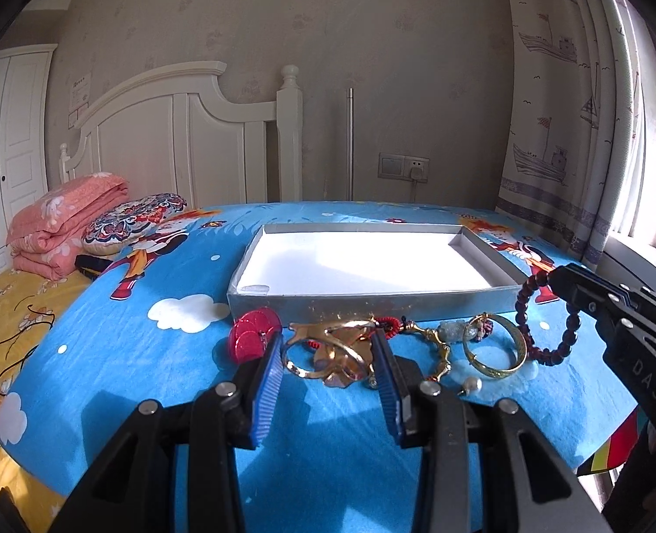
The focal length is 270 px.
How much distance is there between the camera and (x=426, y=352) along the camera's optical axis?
0.190 meters

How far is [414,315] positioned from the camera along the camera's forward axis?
21.8cm

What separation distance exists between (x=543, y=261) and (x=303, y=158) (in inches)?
31.36

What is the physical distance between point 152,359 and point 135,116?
1.195m

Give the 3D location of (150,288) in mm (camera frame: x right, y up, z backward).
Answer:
(-206, -25, -265)

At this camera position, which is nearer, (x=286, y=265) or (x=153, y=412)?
(x=153, y=412)

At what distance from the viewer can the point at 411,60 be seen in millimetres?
687

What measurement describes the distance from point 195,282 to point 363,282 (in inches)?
7.35

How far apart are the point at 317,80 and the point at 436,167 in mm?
513

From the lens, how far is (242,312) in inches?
8.12

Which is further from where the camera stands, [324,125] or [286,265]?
[324,125]

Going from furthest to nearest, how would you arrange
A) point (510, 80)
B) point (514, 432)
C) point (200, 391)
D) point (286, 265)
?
point (510, 80), point (286, 265), point (200, 391), point (514, 432)

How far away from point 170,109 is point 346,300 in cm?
108.9

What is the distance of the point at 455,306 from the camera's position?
217 millimetres

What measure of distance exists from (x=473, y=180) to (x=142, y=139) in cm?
134.5

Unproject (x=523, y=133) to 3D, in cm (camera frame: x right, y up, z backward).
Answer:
(52.2, 36.0, -51.6)

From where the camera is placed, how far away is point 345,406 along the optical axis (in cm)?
14.9

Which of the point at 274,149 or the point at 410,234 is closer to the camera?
the point at 410,234

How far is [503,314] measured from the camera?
0.228m

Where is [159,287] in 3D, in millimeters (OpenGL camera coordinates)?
(-195, -23, -268)

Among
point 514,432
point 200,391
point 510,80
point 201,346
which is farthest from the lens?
point 510,80

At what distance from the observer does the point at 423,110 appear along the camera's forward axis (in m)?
0.763

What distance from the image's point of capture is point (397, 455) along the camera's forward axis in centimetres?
11.7
